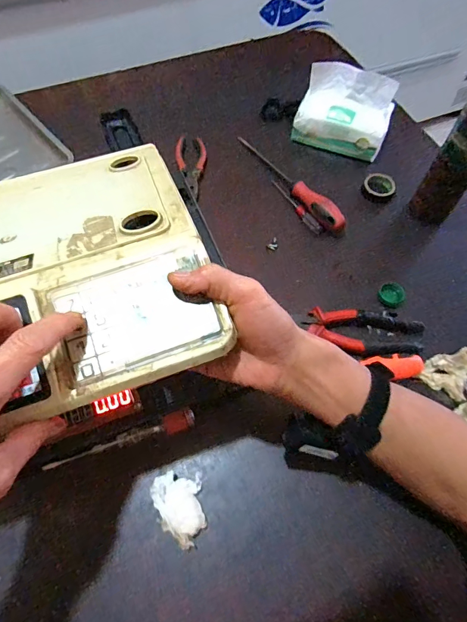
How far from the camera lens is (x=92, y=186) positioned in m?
0.411

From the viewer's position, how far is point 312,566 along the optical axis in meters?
0.367

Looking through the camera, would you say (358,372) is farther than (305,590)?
No

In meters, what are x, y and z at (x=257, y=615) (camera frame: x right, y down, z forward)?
(0.022, 0.282, 0.346)

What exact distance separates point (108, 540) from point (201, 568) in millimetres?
97

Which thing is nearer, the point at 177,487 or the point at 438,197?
the point at 177,487

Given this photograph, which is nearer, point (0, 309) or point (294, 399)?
point (0, 309)

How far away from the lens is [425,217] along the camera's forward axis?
1.835 ft

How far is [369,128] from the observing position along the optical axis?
61.7 centimetres

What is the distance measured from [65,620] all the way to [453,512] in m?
0.365

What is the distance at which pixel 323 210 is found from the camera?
1.782 ft

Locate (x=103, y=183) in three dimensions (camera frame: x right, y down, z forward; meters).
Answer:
(-0.139, -0.138, 0.412)

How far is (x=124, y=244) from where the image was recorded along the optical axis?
0.315m

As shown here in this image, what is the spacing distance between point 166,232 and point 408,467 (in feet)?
0.949

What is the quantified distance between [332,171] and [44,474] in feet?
1.884

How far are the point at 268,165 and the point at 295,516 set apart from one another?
495mm

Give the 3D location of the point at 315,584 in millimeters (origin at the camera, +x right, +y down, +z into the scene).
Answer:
(79, 263, 360)

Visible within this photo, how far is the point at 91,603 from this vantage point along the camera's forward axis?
1.163 ft

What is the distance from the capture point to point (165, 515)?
1.216 ft

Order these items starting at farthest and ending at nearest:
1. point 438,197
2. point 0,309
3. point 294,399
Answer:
point 438,197 → point 294,399 → point 0,309

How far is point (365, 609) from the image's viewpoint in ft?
1.149

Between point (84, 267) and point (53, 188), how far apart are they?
0.591 feet

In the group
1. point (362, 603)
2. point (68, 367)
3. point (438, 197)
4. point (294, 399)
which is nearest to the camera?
point (68, 367)
